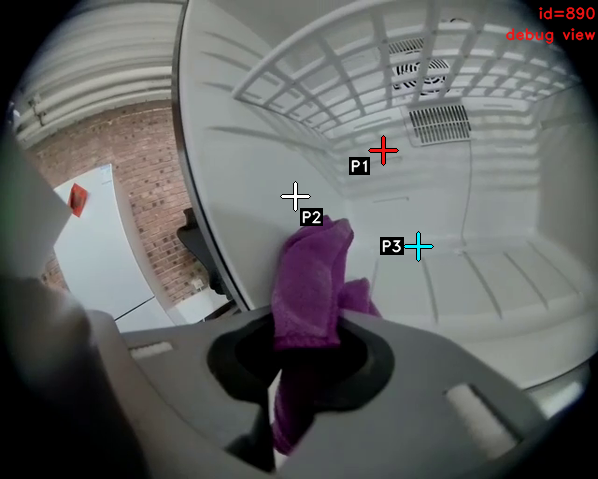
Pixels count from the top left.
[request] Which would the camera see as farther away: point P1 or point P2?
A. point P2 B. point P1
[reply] B
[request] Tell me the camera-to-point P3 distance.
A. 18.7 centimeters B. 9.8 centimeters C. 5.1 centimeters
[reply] A
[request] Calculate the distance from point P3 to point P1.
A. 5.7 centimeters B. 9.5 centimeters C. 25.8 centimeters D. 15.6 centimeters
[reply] D
